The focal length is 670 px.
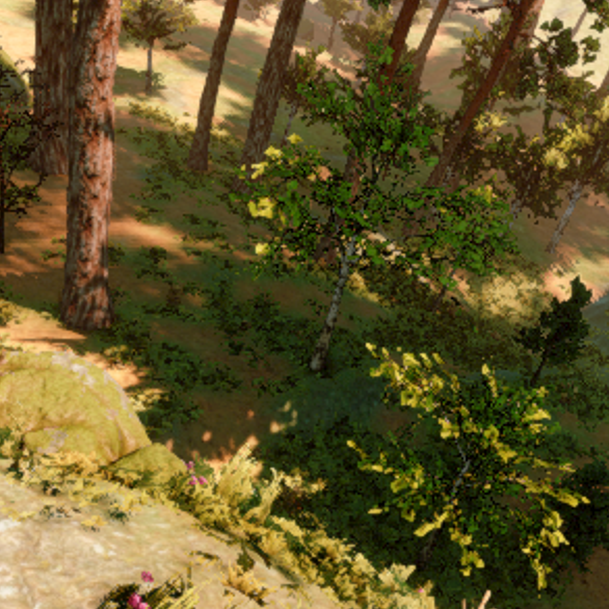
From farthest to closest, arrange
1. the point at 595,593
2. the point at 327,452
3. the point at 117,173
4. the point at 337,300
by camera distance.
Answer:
the point at 117,173, the point at 337,300, the point at 327,452, the point at 595,593

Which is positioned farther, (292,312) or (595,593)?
(292,312)

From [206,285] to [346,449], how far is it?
7596mm

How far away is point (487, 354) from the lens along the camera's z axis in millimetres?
24796

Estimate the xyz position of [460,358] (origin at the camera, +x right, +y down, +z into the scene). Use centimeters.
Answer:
(566, 203, 2332)

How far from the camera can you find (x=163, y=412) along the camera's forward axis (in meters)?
15.5

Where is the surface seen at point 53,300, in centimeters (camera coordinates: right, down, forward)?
(-652, 12, 1926)

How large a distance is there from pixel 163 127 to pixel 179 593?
112 ft

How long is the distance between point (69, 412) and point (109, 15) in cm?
1048

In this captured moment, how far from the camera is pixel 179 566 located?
10.7 feet

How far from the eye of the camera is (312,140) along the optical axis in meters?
42.3

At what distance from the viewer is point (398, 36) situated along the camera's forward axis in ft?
73.4

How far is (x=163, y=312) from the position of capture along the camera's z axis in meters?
19.9

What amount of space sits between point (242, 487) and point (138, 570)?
3.80 ft

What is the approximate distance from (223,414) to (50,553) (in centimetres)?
1331

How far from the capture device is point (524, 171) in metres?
34.3

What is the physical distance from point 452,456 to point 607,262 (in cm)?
2789

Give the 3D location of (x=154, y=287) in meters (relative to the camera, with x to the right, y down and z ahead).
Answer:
(-4.23, -0.27, 20.87)

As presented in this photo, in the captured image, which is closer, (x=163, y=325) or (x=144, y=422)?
(x=144, y=422)

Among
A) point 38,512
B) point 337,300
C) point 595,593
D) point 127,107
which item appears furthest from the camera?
point 127,107

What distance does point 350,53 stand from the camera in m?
69.4

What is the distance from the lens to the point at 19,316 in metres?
18.5

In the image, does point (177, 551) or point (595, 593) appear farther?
point (595, 593)
